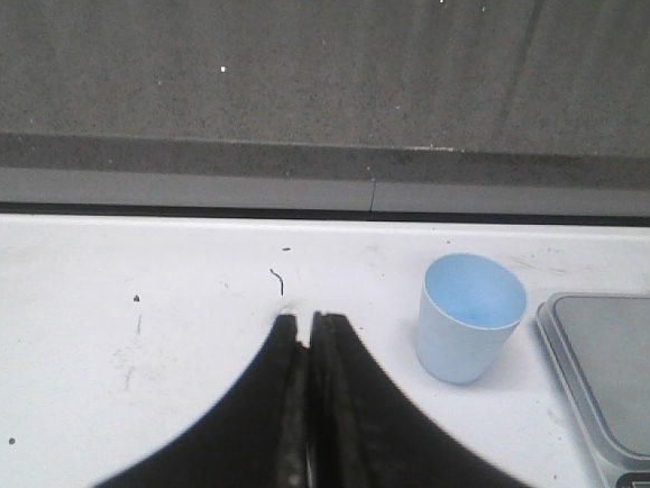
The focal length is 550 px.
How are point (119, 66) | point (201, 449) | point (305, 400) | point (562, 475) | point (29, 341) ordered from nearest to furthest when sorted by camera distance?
point (201, 449) → point (305, 400) → point (562, 475) → point (29, 341) → point (119, 66)

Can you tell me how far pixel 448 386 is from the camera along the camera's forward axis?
1.453 feet

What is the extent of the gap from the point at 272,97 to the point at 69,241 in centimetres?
24.7

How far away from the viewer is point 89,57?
609 mm

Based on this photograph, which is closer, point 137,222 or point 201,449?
point 201,449

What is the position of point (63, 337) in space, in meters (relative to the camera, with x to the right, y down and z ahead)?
(-0.211, 0.075, 0.445)

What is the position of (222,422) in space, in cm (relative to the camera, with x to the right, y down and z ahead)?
(-1.4, 2.5, 7.7)

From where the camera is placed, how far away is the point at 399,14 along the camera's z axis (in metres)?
0.784

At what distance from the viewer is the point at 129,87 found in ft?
1.853

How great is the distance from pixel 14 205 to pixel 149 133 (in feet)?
0.577

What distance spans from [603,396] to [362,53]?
1.513 feet

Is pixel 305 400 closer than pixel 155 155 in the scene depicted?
Yes

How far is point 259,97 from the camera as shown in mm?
570

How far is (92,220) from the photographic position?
1.810 feet

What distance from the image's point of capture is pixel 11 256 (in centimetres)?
50.7

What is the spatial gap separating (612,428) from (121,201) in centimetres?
46.7

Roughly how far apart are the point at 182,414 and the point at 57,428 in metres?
0.085

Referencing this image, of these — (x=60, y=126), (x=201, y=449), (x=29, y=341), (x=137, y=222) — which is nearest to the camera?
(x=201, y=449)

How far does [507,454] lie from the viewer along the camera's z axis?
0.401 metres

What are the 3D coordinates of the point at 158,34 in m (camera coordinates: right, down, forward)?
(-0.204, -0.257, 0.670)

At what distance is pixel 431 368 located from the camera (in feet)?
1.445

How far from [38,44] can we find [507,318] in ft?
1.914
